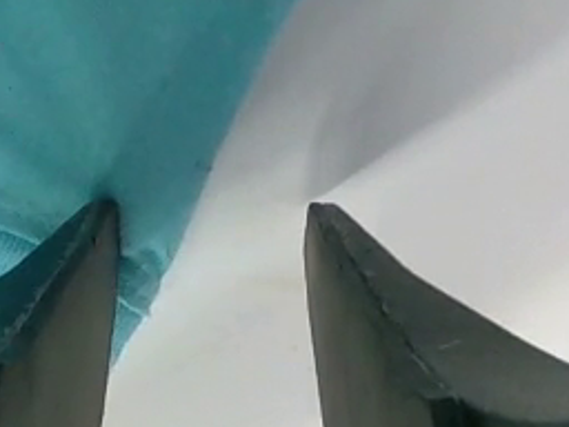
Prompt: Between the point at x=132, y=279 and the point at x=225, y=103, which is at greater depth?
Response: the point at x=132, y=279

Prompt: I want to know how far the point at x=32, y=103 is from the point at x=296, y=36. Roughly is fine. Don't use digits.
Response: four centimetres

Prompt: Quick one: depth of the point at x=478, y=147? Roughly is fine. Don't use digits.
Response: seventeen centimetres

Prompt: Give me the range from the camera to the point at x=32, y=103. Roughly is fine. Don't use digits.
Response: thirteen centimetres

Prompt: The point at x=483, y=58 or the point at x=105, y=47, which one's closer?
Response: the point at x=105, y=47

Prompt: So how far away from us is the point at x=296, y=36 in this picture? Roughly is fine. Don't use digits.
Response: thirteen centimetres

